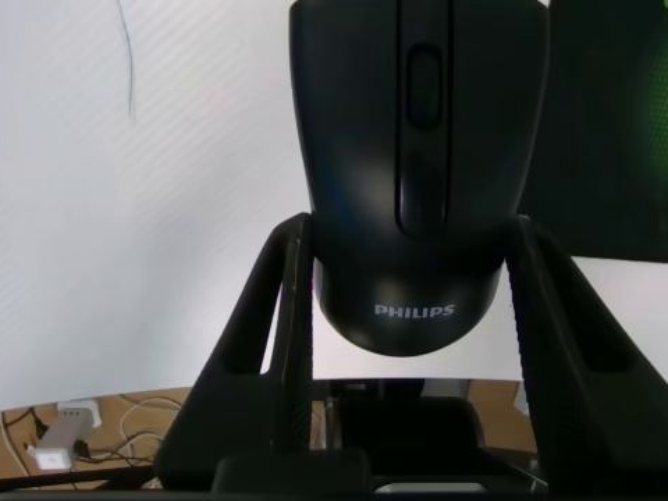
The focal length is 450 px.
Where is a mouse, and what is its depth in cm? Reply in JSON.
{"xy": [419, 70], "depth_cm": 9.4}
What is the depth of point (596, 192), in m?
0.287
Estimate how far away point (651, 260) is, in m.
0.318
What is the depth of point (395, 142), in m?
0.096
